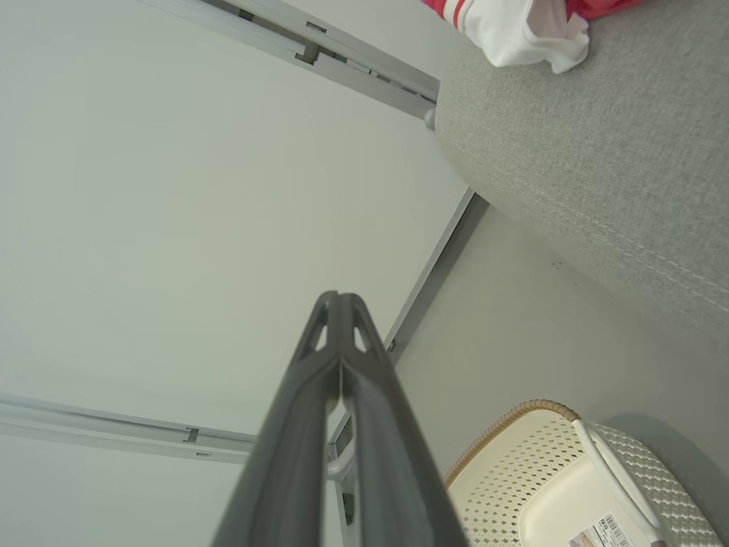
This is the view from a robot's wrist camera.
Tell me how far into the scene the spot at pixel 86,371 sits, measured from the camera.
850 mm.
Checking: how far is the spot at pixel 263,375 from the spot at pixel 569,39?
931 mm.
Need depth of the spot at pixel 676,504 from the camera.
352 mm.
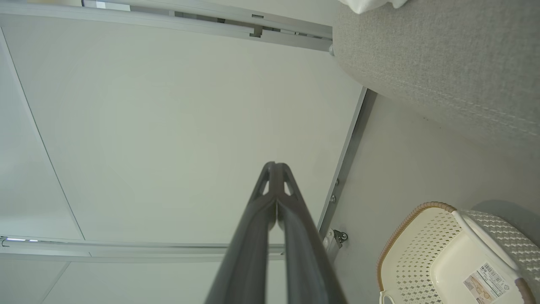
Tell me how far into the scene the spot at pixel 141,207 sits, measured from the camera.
916 mm.
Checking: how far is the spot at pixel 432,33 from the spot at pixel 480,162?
413 mm.
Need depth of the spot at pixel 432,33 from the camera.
182 mm.
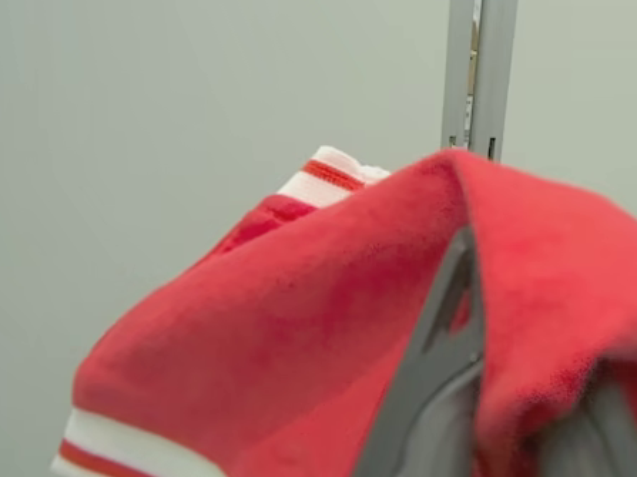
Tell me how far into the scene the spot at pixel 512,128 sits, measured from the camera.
770 mm.
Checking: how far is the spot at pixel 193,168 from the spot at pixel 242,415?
558 mm.
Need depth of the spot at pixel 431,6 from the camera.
699 mm.
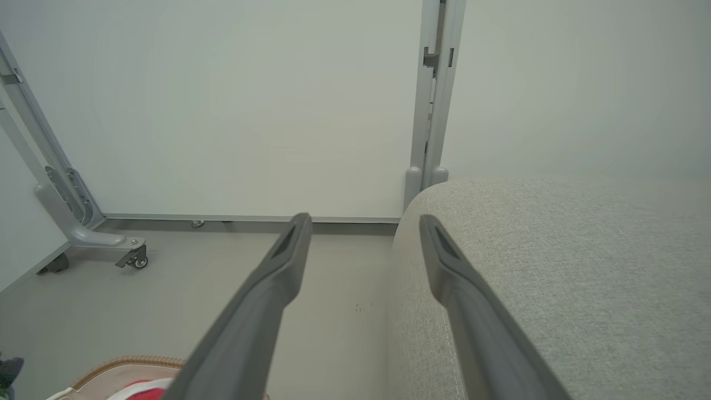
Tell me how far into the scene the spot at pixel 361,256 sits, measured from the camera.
752 mm.
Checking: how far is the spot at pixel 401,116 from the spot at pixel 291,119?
256 mm.
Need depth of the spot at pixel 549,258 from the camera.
241 mm.
